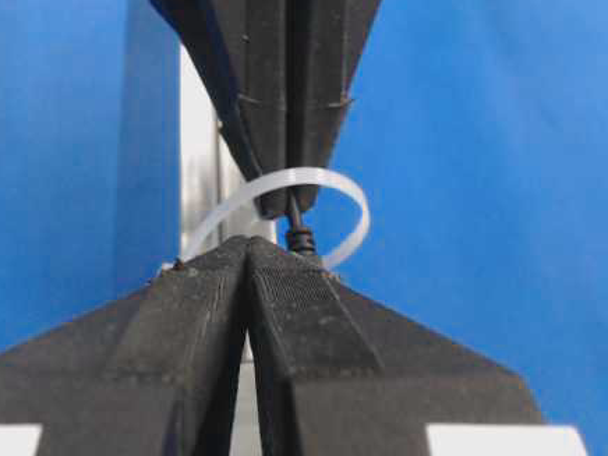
Input: More than 40 cm between the camera and the surface at x=498, y=339? Reply YES or NO.
Output: NO
Input: Give the depth of the surface at x=559, y=279 relative to the camera. Report lengths in cm. Roughly is fine.
Output: 31 cm
Input: How much distance separates the camera from the surface at x=499, y=380? Report lengths in cm. Roughly is fine.
Output: 8 cm
Input: which is nearer, the surface at x=62, y=283 or the surface at x=283, y=84
Output: the surface at x=283, y=84
Input: depth of the surface at x=106, y=202
Report lengths in cm. Roughly is fine.
Output: 30 cm
